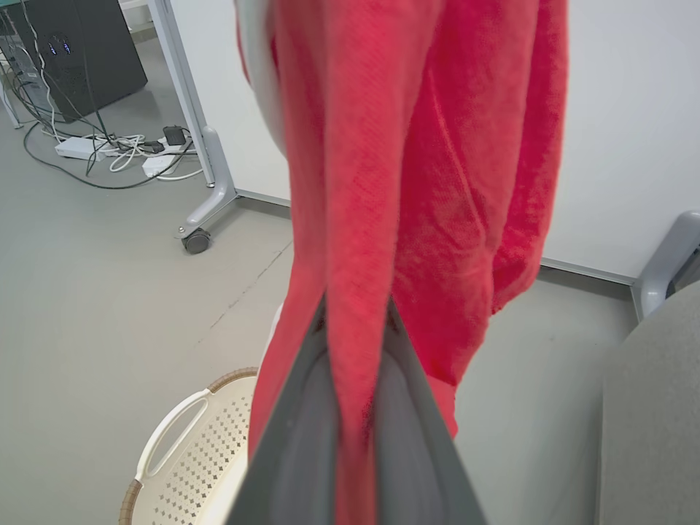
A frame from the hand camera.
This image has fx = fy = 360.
**Question:** Distance, the surface at (4, 198) to the surface at (11, 413)?
**Answer:** 0.87 meters.

**Question:** Tell me if the surface at (4, 198) is farther away than the surface at (91, 122).
**Answer:** No.

**Question:** Of the two, the surface at (604, 259) and the surface at (114, 267), which one is farther back?
**Answer:** The surface at (114, 267).

**Question:** Camera distance of the surface at (211, 321)?
**Answer:** 0.72 meters.

